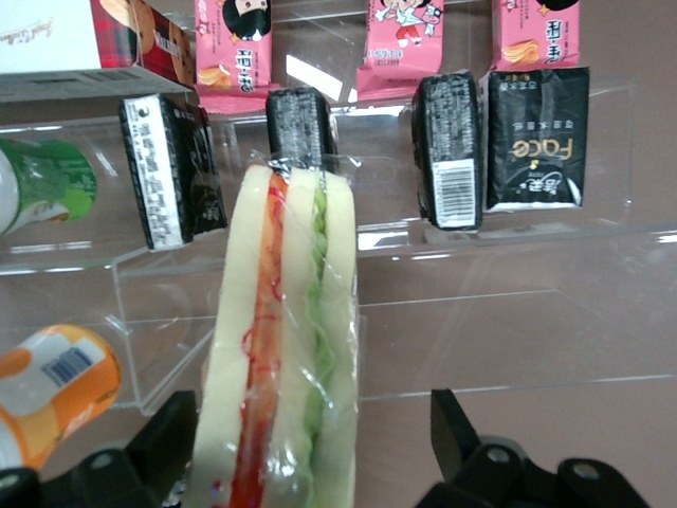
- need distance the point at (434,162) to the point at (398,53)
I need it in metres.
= 0.11
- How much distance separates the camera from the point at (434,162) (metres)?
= 0.19
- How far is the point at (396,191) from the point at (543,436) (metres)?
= 0.27
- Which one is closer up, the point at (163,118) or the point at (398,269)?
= point at (163,118)
